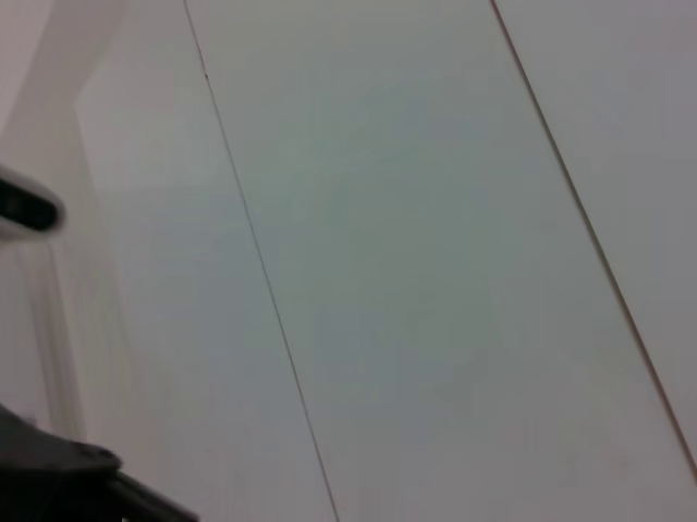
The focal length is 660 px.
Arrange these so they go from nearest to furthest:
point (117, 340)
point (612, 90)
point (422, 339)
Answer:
point (612, 90), point (422, 339), point (117, 340)

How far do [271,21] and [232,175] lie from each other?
0.17 meters

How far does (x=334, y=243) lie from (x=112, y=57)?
0.51 metres

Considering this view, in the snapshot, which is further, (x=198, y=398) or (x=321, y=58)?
(x=198, y=398)

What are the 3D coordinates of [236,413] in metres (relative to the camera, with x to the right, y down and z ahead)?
(-0.137, 0.175, 0.765)

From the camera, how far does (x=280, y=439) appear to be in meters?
0.70

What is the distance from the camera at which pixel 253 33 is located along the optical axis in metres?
0.68

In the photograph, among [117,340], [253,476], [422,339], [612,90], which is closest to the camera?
[612,90]

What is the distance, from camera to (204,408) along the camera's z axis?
0.82m

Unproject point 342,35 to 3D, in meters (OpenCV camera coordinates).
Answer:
(-0.012, -0.200, 0.582)

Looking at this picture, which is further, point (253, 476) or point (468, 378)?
point (253, 476)

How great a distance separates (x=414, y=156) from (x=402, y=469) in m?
0.27

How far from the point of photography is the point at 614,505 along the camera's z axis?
0.44 metres

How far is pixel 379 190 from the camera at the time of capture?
0.56 metres

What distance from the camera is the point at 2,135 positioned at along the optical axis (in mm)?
1298

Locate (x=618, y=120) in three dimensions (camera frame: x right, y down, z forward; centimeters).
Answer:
(16.5, -9.0, 41.8)

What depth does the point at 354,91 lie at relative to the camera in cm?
57.7

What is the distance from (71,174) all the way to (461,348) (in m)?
0.79

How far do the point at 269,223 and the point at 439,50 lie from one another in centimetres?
26.3

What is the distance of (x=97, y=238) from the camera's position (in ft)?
3.32

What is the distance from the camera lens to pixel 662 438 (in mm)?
416

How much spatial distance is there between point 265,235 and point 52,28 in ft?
2.08

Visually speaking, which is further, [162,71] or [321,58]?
[162,71]
